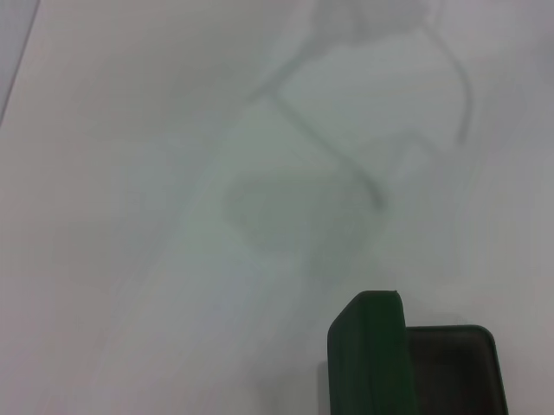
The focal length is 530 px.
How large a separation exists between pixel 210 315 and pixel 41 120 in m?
0.26

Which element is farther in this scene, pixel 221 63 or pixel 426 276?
pixel 221 63

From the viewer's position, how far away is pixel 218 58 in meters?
0.44

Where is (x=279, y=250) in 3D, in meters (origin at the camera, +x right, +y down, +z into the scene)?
(0.005, 0.027, 0.344)

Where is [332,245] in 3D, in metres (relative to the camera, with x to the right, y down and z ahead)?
(0.039, 0.023, 0.334)

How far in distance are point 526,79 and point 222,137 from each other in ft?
0.70

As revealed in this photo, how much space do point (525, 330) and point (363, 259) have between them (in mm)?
94

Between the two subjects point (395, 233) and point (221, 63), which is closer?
point (395, 233)

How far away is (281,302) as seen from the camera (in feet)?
1.07

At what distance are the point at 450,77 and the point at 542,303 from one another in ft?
0.54

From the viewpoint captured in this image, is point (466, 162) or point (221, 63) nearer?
point (466, 162)

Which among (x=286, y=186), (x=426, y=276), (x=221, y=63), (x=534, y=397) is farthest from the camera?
(x=221, y=63)

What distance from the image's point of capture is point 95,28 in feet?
1.67

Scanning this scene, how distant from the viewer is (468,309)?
292mm

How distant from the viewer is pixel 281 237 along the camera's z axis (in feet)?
1.14

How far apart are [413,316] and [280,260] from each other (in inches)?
3.52

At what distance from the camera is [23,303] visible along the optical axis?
15.25 inches

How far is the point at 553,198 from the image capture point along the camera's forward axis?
1.000ft

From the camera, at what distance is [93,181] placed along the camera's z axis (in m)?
0.42

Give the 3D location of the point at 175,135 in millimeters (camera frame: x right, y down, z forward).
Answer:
(-76, -59, 417)

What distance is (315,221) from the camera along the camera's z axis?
13.58 inches

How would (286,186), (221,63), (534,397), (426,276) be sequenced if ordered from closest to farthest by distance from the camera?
(534,397) < (426,276) < (286,186) < (221,63)

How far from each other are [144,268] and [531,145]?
10.36 inches
